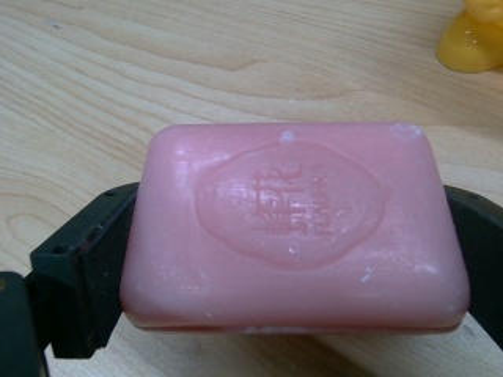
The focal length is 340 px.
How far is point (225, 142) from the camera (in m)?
0.085
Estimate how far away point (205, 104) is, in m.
0.168
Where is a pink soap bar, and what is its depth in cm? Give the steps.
Location: (293, 236)
Endpoints: (132, 228), (453, 228)
Apparent size = 453 - 132 = 321 px
Physical size ≈ 7.2 cm
Distance = focal length × physical size / apparent size = 340 × 7.2 / 321 = 7.6 cm
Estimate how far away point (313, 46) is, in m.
0.181
